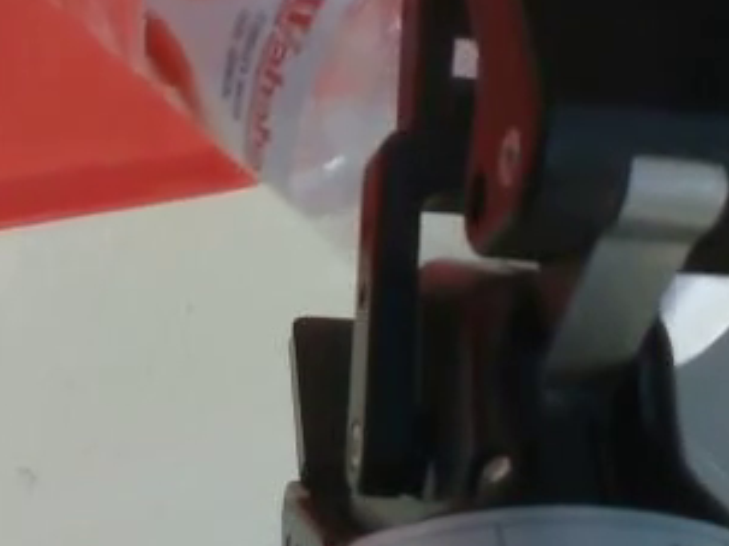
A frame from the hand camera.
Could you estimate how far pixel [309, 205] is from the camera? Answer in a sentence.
I'd estimate 27.5 cm.
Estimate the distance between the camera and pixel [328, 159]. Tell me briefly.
Estimated at 26.4 cm.
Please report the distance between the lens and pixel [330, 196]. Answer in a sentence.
I'd say 26.8 cm.
